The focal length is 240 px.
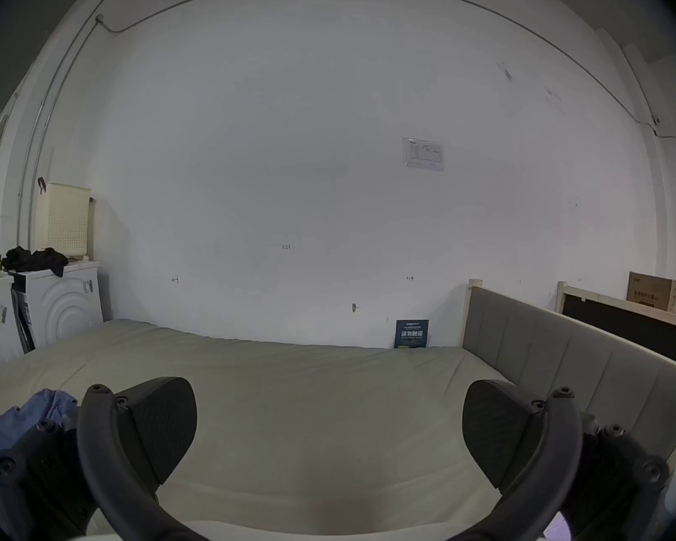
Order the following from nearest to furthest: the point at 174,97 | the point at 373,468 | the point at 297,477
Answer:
the point at 297,477, the point at 373,468, the point at 174,97

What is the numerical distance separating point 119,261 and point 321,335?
1359 mm

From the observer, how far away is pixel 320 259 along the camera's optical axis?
3.729 feet

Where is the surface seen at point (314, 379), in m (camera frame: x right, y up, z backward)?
(-0.082, -0.390, -0.799)

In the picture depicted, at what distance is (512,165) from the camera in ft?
3.625

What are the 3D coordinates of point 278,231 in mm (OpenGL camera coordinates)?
(-286, 187, -1116)

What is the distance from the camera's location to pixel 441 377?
2.592ft

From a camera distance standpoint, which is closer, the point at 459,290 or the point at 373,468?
the point at 373,468

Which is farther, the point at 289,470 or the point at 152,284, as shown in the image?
the point at 152,284

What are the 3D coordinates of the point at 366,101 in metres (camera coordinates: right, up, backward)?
(0.155, 0.884, -1.051)

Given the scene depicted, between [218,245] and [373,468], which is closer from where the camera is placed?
[373,468]

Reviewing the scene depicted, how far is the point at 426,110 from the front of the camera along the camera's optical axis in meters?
1.064

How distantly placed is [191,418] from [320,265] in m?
1.071

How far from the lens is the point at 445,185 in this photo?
1.113 meters

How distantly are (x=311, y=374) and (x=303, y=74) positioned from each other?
147.7 cm

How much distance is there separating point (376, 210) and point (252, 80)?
1.027 meters

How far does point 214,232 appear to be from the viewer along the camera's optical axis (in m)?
1.106

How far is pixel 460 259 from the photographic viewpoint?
45.53 inches

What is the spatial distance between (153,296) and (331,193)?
117.0 centimetres

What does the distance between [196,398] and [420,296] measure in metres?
1.064

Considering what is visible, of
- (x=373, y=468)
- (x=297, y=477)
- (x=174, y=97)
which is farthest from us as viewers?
(x=174, y=97)

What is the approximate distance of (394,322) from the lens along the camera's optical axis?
118.0 cm

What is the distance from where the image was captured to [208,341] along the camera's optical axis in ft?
3.289
